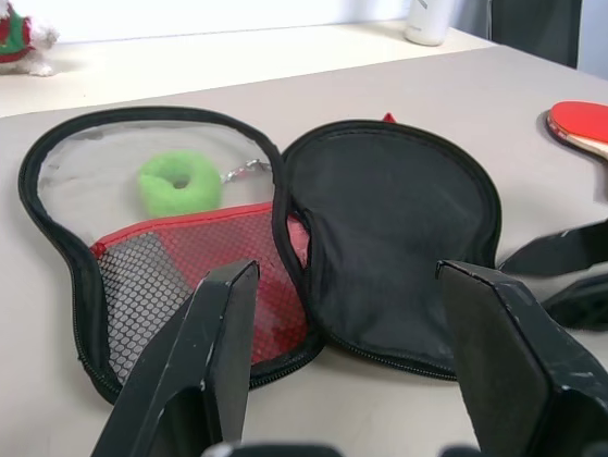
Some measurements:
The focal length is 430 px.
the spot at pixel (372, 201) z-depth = 0.29 m
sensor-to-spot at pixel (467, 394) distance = 0.09 m
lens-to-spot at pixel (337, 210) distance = 0.27 m
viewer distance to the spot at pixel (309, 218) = 0.26 m
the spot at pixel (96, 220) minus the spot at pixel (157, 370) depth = 0.18 m
